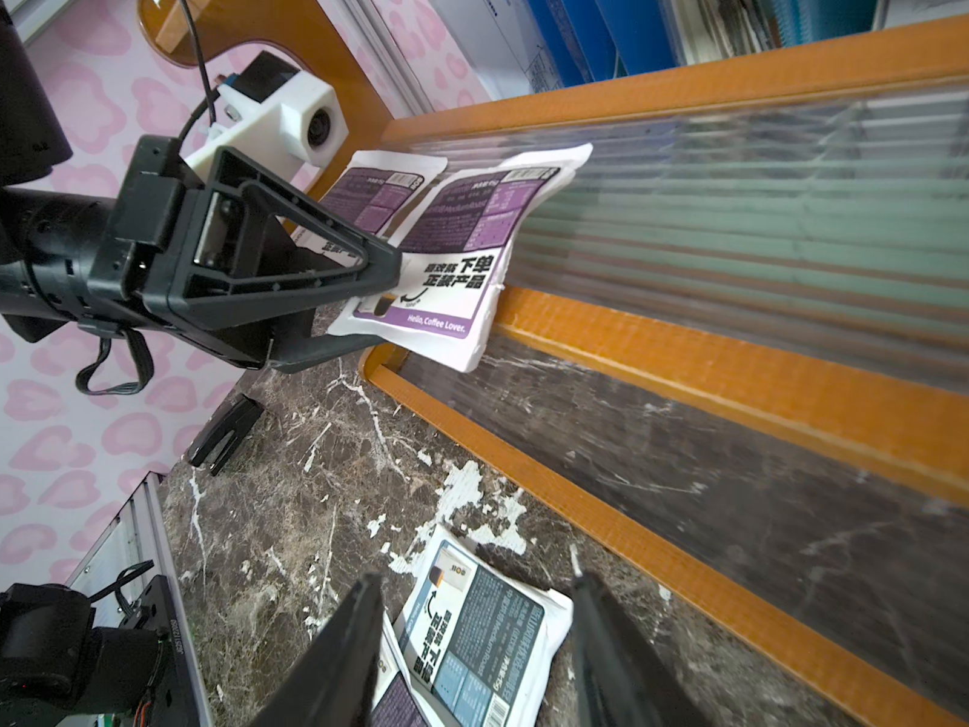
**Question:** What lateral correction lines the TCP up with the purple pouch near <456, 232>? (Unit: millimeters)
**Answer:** 10 to the left

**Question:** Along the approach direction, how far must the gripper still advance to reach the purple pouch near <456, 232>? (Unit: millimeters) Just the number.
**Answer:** 141

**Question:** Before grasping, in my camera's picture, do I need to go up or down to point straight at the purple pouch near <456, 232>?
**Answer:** up

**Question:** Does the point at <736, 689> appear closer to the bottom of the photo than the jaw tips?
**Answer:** yes

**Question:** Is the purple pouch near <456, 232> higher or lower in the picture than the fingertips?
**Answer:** higher

